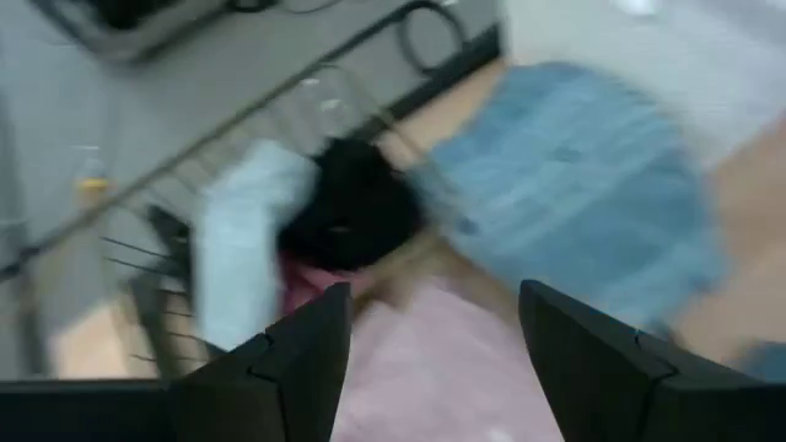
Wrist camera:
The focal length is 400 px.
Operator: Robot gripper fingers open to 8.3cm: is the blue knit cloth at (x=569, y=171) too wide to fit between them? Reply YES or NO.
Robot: YES
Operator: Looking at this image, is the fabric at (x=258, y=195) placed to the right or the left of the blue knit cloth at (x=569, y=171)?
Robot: left
